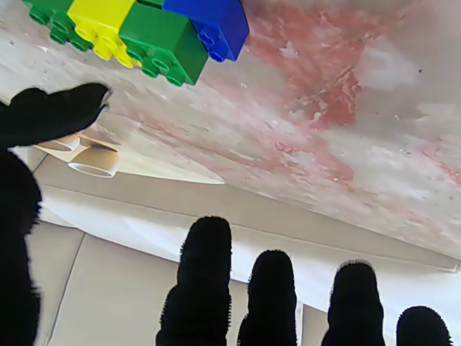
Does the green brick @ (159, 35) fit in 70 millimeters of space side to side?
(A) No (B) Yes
(B) Yes
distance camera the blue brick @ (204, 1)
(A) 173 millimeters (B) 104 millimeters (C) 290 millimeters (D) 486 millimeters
(A) 173 millimeters
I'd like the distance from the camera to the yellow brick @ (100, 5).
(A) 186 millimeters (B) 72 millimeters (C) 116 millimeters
(A) 186 millimeters
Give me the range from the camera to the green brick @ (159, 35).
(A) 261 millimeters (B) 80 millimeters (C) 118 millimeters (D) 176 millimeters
(D) 176 millimeters
